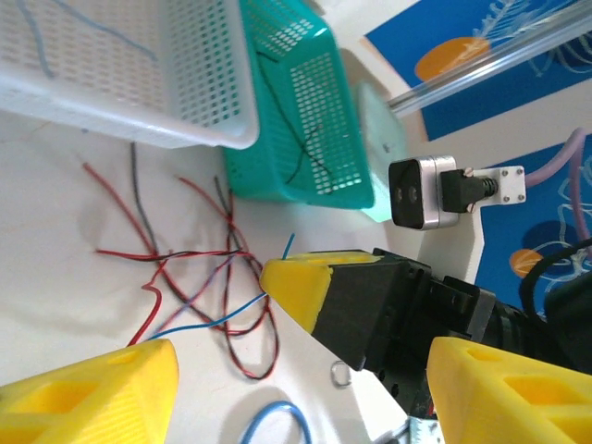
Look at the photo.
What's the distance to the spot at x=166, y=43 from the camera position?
~453 mm
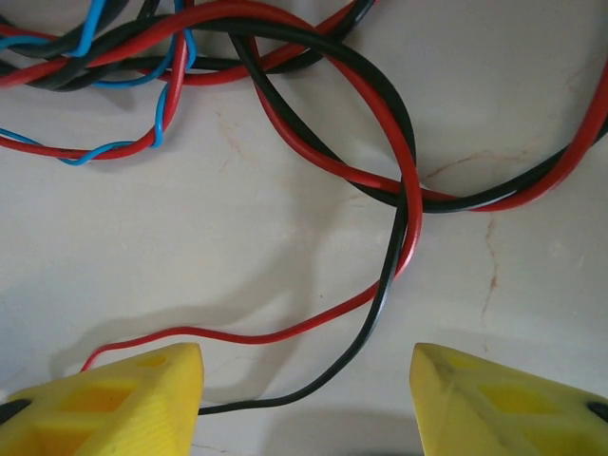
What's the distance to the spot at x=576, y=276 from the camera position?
~90 mm
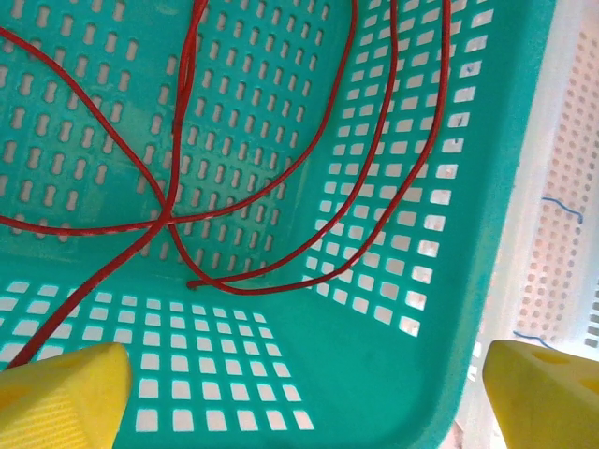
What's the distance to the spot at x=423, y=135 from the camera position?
~158 mm
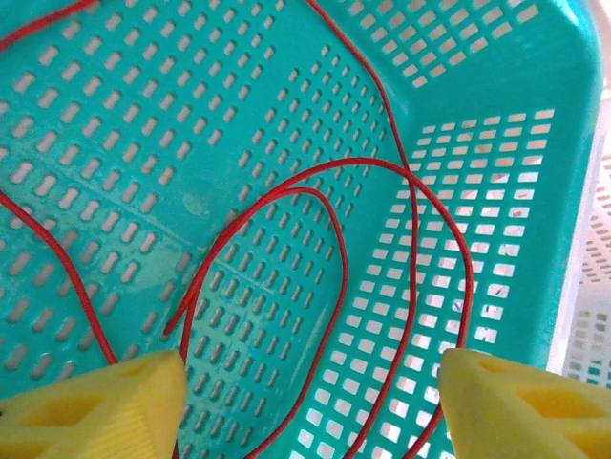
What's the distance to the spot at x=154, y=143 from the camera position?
~168 mm
